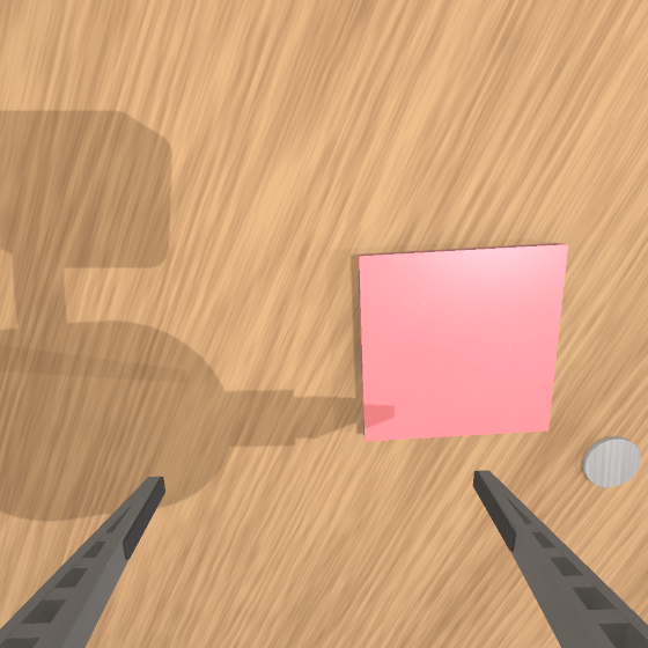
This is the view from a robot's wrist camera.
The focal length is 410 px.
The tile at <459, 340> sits 14.9 centimetres from the camera.
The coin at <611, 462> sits 16.8 centimetres from the camera.
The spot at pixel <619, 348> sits 15.7 centimetres from the camera.
